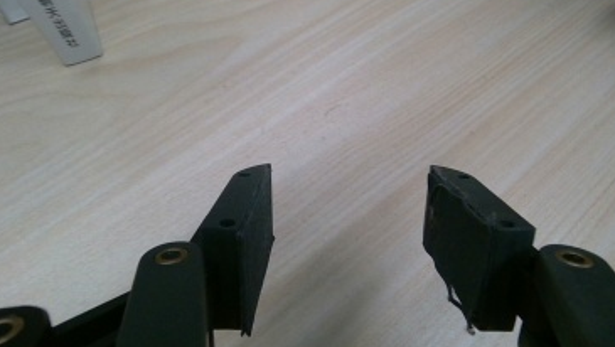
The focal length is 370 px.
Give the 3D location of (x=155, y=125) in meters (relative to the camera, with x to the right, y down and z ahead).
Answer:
(-0.062, -0.020, 0.152)

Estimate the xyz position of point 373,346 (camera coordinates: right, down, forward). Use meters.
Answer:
(0.021, 0.056, 0.117)

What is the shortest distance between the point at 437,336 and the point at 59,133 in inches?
6.30

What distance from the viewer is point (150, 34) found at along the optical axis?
0.175 meters

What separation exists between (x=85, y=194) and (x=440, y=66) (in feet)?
0.534

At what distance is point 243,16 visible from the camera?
184mm

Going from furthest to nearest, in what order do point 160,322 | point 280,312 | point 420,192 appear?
point 420,192 → point 280,312 → point 160,322

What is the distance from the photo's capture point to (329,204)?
0.139 metres

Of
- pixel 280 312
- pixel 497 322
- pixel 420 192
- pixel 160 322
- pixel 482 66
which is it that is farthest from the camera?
pixel 482 66

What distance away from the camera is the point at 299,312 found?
12.1cm

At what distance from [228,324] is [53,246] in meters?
0.086

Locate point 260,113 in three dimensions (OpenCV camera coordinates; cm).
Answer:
(-2.0, -2.5, 15.7)

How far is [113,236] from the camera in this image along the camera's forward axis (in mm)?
130

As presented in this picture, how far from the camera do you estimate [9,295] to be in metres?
0.119

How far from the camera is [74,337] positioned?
6.3 cm

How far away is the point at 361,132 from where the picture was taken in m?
0.155

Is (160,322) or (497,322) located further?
(497,322)

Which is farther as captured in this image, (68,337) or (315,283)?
(315,283)

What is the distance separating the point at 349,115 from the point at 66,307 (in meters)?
0.124

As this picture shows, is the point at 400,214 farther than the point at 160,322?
Yes

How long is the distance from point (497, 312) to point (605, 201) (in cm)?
11.1

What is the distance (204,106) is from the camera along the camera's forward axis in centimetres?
15.7

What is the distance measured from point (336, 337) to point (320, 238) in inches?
1.33
